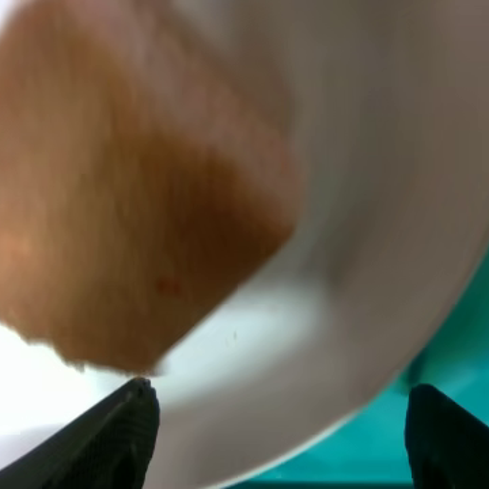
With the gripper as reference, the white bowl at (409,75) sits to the right.
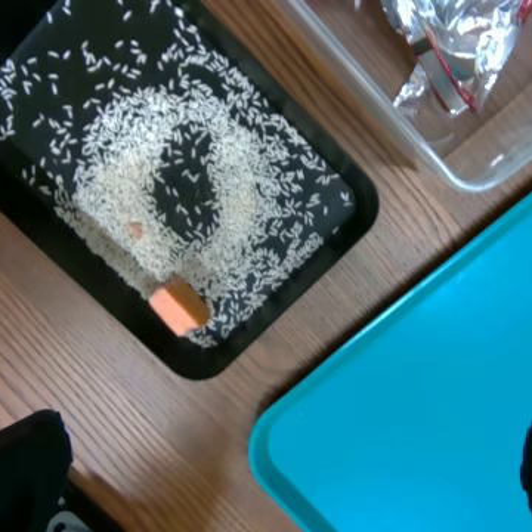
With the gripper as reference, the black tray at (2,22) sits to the left.
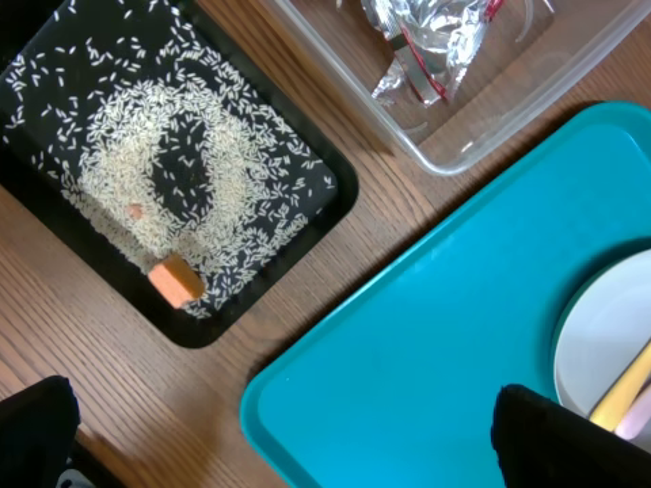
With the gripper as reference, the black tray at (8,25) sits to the left.
